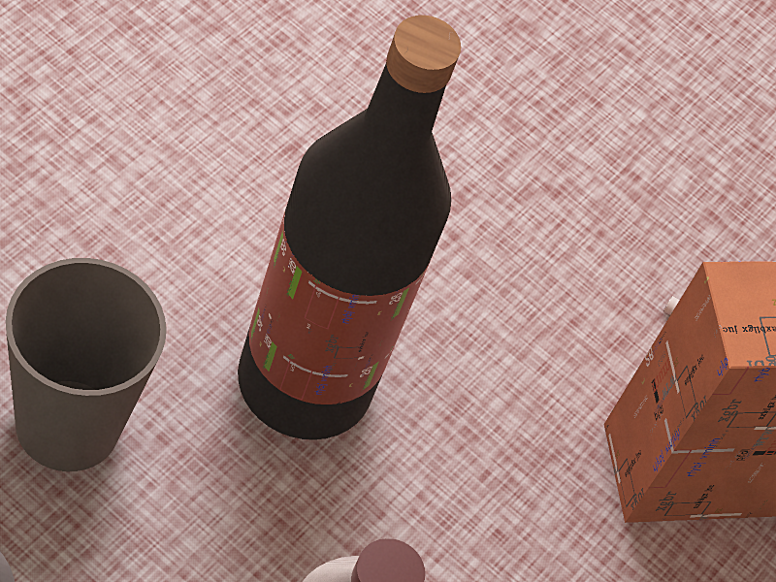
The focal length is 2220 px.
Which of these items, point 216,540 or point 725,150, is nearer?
point 216,540

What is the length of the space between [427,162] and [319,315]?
112 millimetres

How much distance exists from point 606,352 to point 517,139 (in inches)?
5.97

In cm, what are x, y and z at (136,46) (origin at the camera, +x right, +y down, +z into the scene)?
(-14.9, -14.5, 131.4)

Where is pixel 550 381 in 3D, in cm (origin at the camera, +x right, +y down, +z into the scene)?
(9.2, 5.1, 125.1)

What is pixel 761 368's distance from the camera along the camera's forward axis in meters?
1.074

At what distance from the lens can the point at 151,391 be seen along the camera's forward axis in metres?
1.194

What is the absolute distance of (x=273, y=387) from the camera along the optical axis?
3.829 ft

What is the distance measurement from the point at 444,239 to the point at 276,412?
0.169m

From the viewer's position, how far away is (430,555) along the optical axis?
1177 millimetres

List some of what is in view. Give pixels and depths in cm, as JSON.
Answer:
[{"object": "bottle", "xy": [353, 247], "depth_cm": 104.2}]

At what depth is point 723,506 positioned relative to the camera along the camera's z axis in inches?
47.71

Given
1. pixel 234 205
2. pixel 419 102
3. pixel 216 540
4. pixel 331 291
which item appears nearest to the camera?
pixel 419 102

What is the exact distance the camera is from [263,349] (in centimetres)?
115.4

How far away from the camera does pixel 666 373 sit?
45.24 inches

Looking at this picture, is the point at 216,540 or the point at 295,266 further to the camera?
the point at 216,540

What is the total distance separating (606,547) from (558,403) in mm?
90

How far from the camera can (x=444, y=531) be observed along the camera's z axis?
1186 millimetres
